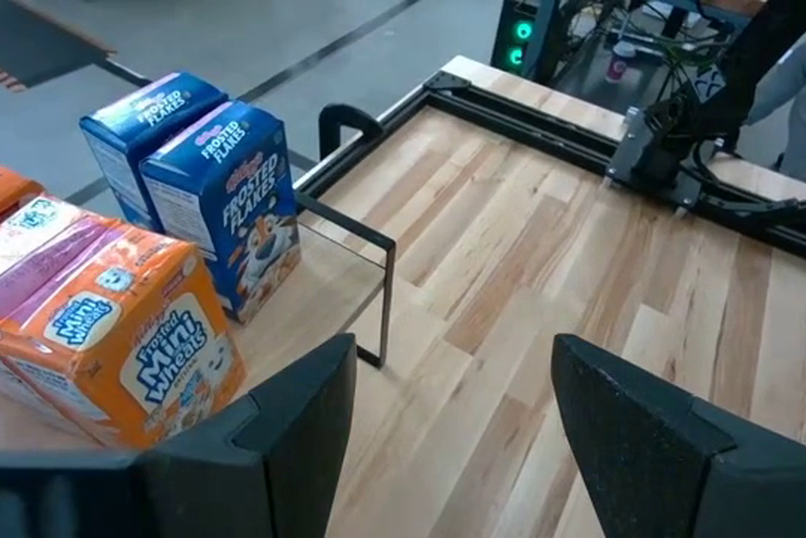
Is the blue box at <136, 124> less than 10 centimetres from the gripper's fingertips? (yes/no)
No
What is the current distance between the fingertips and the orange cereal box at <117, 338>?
15.1 centimetres away.
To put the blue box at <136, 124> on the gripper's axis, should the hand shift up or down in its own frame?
In the gripper's frame, the vertical direction toward the blue box at <136, 124> is up.
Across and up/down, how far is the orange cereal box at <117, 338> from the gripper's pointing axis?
You'd move 12.8 centimetres to the left and 3.3 centimetres down.
